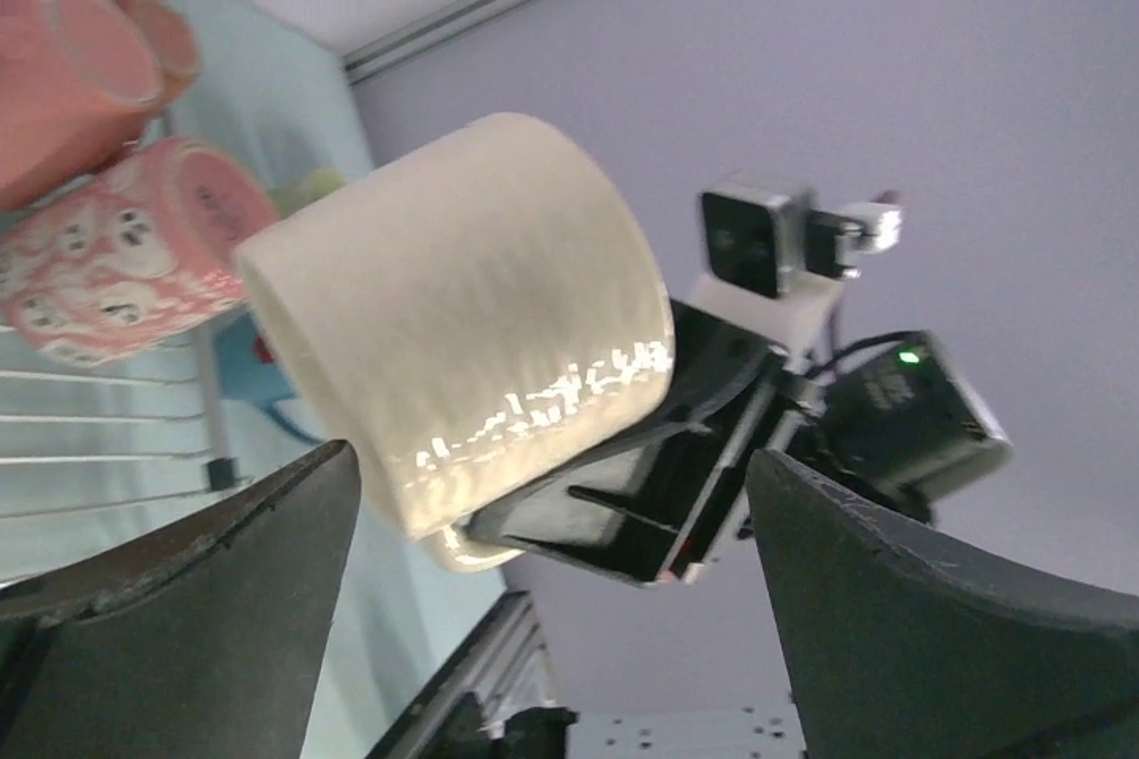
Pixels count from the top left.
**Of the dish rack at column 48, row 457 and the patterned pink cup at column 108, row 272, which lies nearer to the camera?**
The patterned pink cup is closer.

